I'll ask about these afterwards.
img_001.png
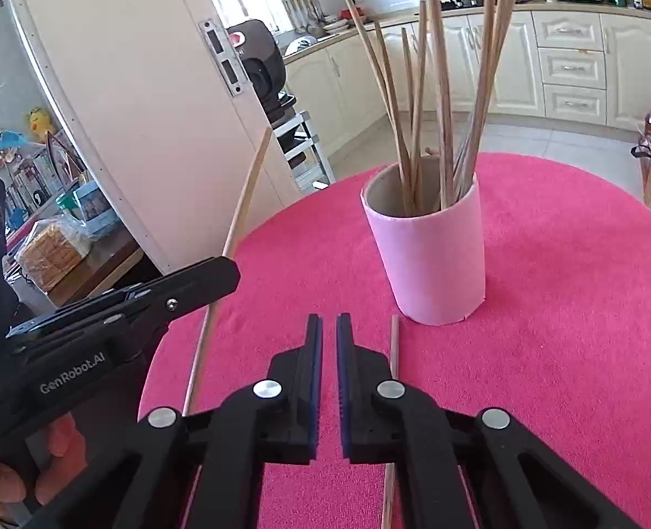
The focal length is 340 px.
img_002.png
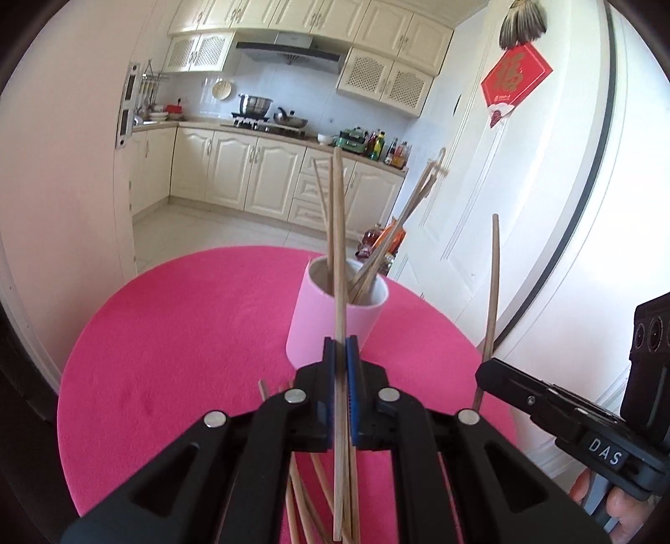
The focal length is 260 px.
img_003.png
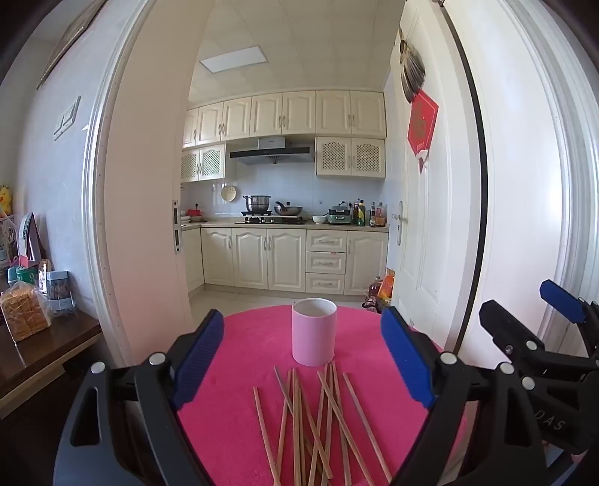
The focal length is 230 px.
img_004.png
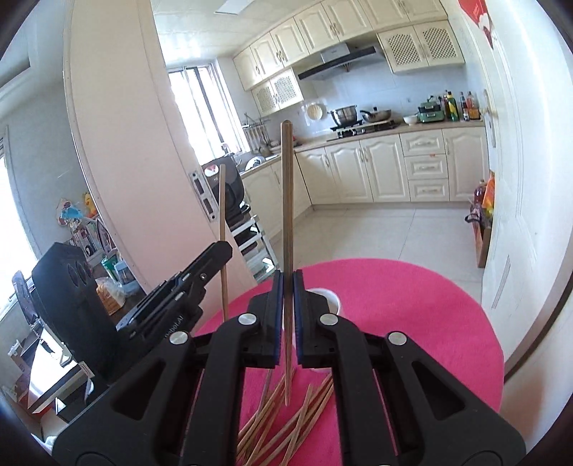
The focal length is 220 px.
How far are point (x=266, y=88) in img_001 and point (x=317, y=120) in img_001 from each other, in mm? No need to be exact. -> Estimated: 1161 mm.
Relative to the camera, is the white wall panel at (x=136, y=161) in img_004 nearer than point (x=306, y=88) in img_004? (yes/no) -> yes
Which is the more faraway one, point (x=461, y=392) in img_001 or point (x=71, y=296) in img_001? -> Point (x=71, y=296) in img_001, I'd say.
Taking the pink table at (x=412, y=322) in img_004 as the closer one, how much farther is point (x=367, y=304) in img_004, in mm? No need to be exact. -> Looks like 77 mm.
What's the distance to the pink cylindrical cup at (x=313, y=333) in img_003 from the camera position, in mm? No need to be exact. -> The depth is 374 mm.
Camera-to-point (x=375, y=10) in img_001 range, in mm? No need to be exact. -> It's about 2290 mm away.
